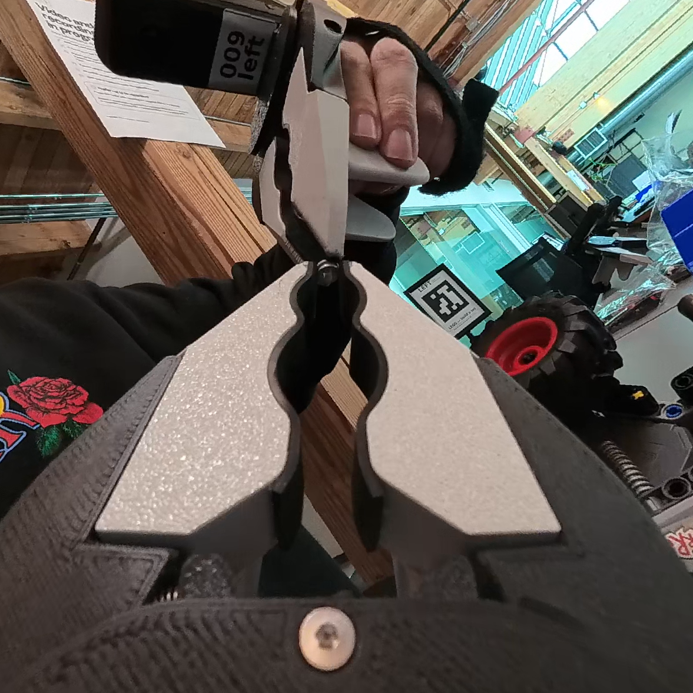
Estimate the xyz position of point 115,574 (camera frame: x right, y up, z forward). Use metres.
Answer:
(-0.029, -0.028, 0.060)

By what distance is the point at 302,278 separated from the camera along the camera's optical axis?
0.391 feet

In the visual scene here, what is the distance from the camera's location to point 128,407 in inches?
3.23

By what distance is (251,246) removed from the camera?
873 millimetres

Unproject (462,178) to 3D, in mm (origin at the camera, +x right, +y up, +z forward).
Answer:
(61, 93, 252)

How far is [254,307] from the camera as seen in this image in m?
0.108

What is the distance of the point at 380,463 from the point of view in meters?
0.075

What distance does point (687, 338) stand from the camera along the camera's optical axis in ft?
1.429

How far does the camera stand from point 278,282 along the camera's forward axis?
0.117 m

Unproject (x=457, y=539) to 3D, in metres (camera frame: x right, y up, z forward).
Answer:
(0.014, -0.025, 0.067)

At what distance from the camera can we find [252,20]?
0.222 meters

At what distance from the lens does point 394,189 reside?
24.6cm
